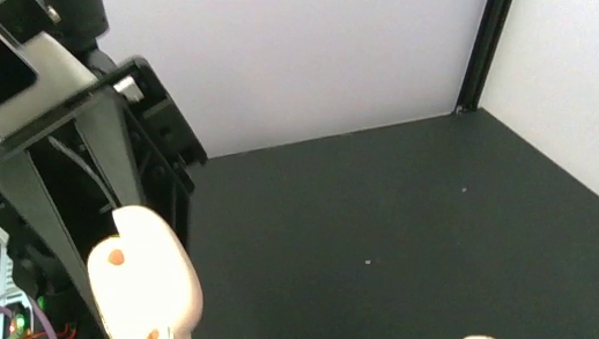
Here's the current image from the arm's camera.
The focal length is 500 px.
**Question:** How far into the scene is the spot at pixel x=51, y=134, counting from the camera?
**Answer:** 20.1 cm

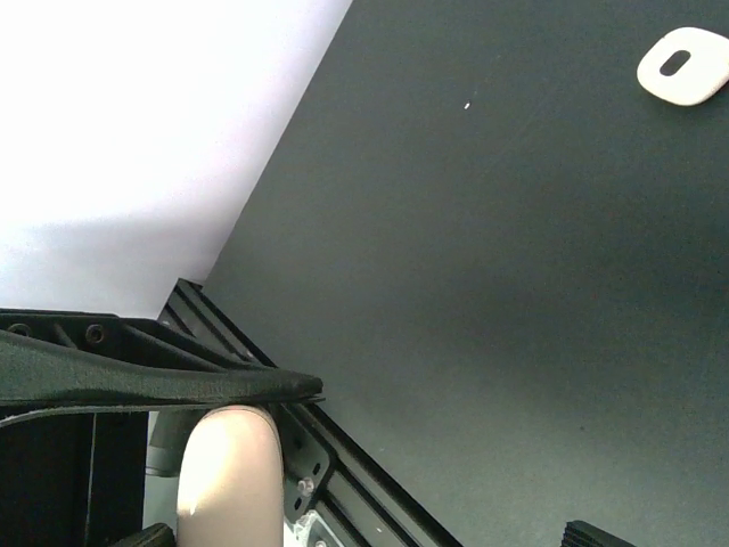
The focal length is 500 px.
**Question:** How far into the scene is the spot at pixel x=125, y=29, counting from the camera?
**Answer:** 53.0 cm

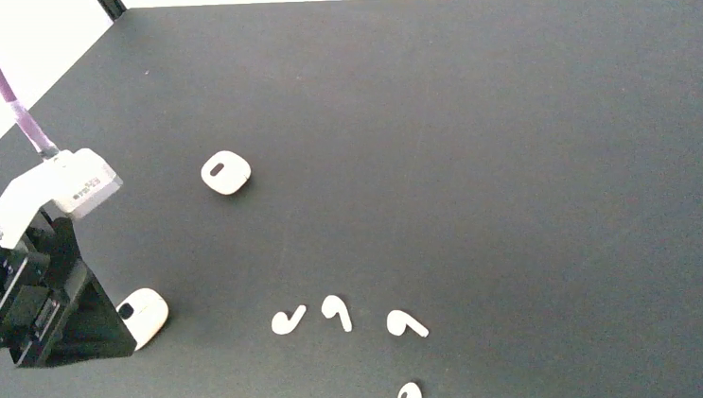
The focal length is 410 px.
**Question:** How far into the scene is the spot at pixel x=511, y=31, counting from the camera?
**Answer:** 49.5 cm

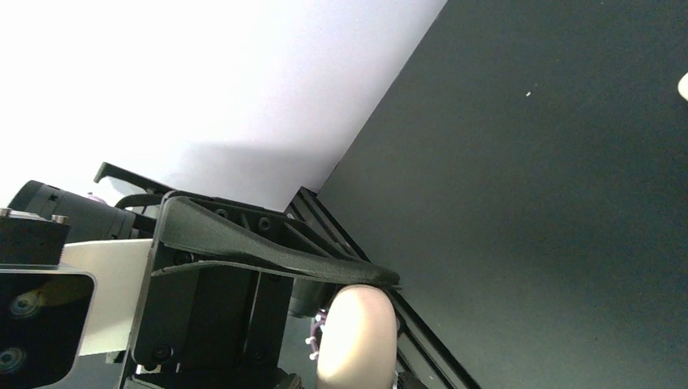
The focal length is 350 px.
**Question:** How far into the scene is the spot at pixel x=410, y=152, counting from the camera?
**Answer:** 57.1 cm

